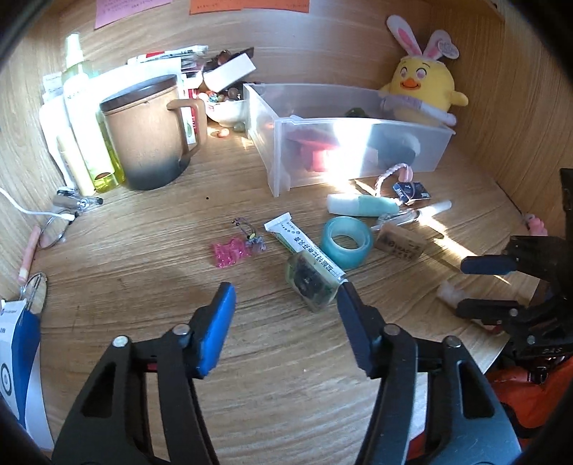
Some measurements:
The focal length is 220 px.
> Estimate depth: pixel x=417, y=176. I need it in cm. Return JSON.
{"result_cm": 25.5}
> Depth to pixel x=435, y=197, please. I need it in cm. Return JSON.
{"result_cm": 22.6}
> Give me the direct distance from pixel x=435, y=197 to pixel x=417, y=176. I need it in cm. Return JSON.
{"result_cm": 4.5}
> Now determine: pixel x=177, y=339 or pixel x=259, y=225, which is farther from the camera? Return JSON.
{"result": "pixel x=259, y=225"}
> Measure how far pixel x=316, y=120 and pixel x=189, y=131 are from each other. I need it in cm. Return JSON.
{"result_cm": 20.4}
